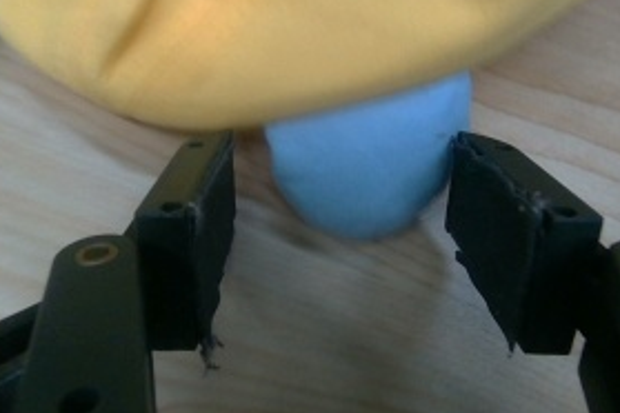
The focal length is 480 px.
### Tearing strips off a print of this image starting at its top, which of the pale blue ear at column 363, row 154 or the yellow cap at column 232, row 3 is torn away first?
The yellow cap

### A sideways reach starts at the yellow cap at column 232, row 3 and ends at the pale blue ear. Which image direction is that, left or right?
Right

### Counting objects from the left edge of the photo, would the pale blue ear be counted before the yellow cap at column 232, row 3?
No

